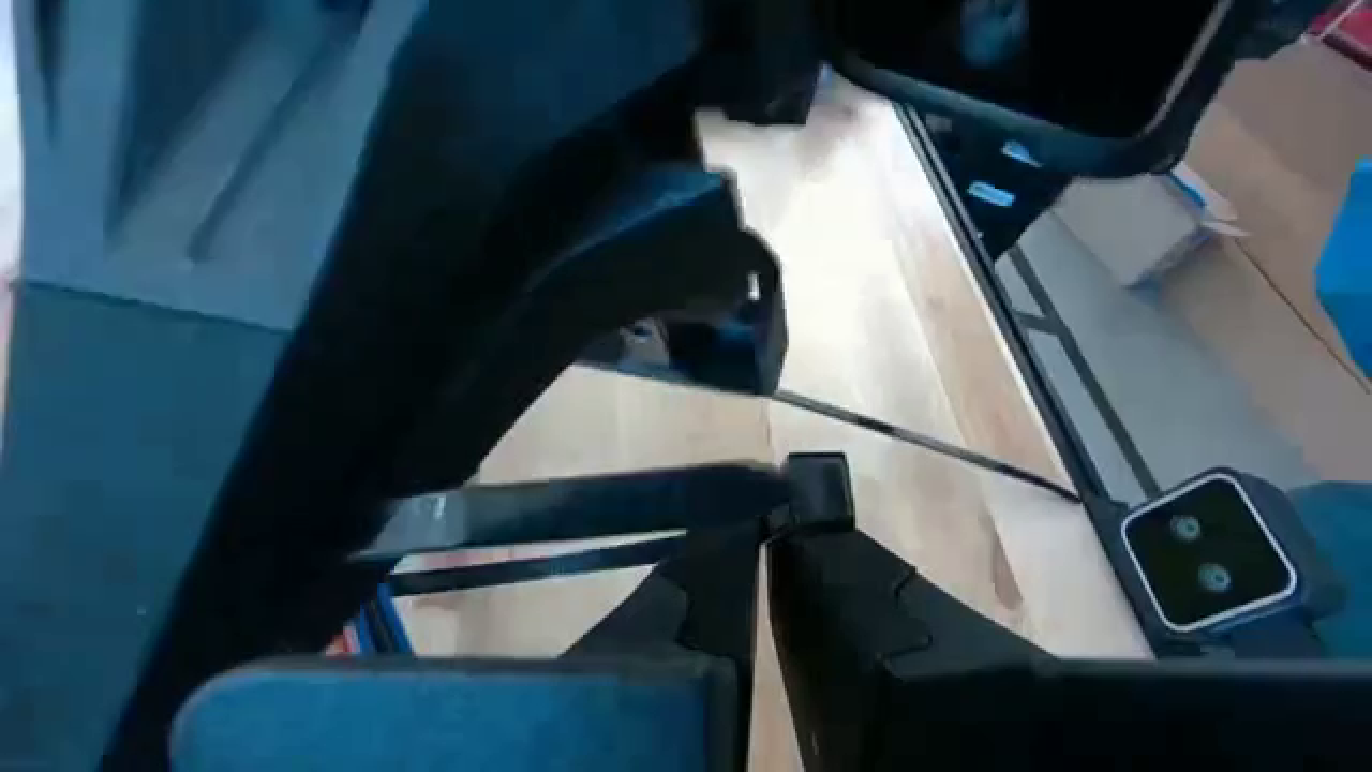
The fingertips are 7.6 cm off the tabletop.
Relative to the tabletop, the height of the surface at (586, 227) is 11.4 cm.
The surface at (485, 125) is 12.7 cm above the tabletop.
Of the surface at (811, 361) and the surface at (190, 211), the surface at (190, 211) is higher.
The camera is 16.1 cm above the tabletop.
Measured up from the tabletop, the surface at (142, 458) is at 10.8 cm.
